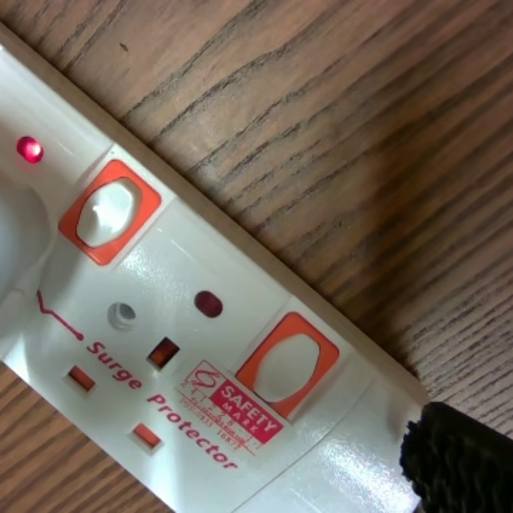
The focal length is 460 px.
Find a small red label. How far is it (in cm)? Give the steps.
Pixel: (234, 401)
Endpoints: (218, 388), (273, 435)
Size in the image = √((273 − 218)² + (435 − 388)²) = 72 px
Actual size ≈ 1.7 cm
Depth = focal length × actual size / size in the image = 460 × 1.7 / 72 = 10.9 cm
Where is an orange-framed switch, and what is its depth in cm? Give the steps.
Pixel: (281, 372)
Endpoints: (260, 396), (317, 331)
Size in the image = √((317 − 260)² + (396 − 331)²) = 86 px
Actual size ≈ 2.0 cm
Depth = focal length × actual size / size in the image = 460 × 2.0 / 86 = 10.7 cm
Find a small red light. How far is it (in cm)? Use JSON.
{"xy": [29, 147], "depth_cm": 10.7}
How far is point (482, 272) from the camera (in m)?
0.114
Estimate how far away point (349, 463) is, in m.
0.107
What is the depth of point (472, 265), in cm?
11.4
